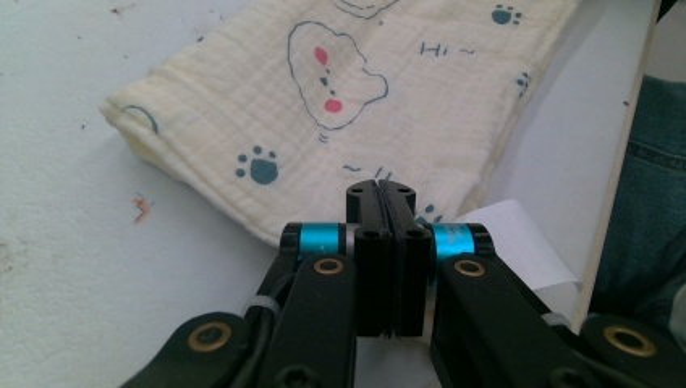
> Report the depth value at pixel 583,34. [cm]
20.6 centimeters
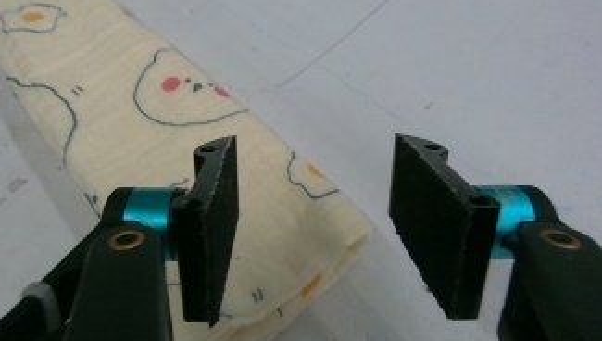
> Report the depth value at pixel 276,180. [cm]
14.1 centimeters
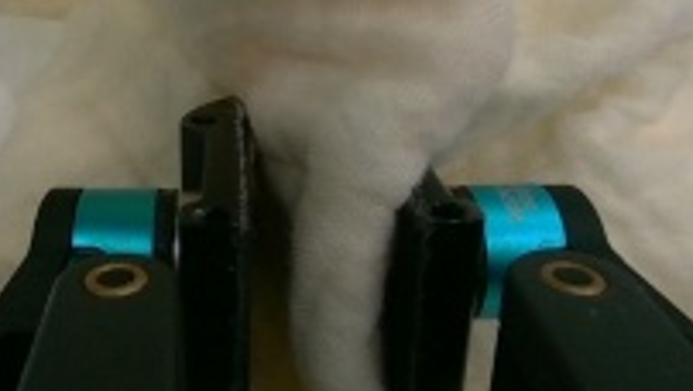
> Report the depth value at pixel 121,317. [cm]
6.1 centimeters
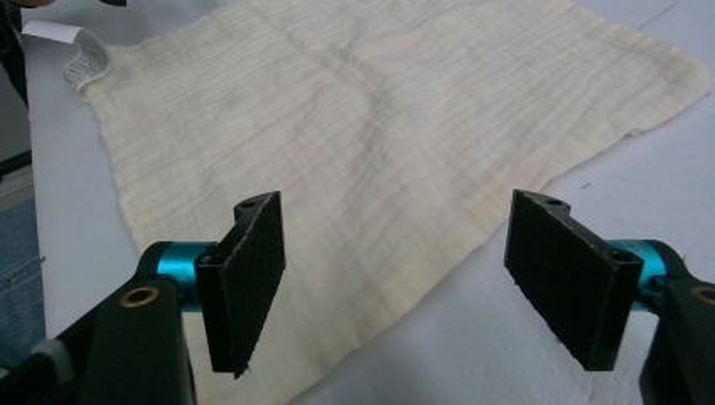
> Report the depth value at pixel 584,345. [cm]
7.3 centimeters
